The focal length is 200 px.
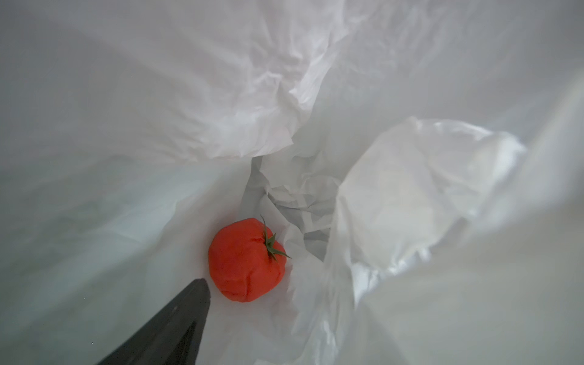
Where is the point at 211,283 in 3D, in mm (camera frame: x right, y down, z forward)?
(-97, 116, 235)

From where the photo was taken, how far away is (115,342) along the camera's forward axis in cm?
19.1

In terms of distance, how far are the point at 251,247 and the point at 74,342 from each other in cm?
17.1

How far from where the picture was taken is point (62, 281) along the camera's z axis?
0.641 feet

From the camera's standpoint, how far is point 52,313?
0.18 metres

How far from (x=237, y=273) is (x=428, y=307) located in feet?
0.68

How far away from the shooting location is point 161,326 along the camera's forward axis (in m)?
0.07

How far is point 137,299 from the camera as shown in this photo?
209mm

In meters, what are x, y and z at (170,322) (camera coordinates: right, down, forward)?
(-0.042, 0.046, 0.068)

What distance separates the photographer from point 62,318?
186 mm

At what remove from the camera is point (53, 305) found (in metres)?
0.19

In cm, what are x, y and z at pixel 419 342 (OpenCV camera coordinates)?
(4.2, 5.3, 7.0)

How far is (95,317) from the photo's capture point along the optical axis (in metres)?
0.19

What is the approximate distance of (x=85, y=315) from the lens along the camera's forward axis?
0.629 feet
